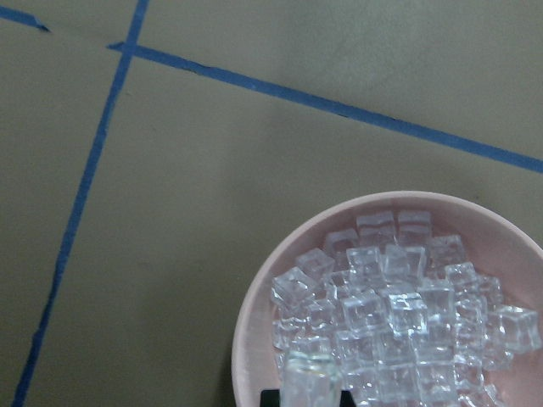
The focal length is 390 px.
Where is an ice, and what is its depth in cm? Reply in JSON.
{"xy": [519, 321], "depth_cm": 25.2}
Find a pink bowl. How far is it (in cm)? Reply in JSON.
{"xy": [501, 249], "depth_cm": 24.4}
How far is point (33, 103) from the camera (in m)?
0.342
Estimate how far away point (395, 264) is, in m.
0.257
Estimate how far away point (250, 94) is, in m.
0.331
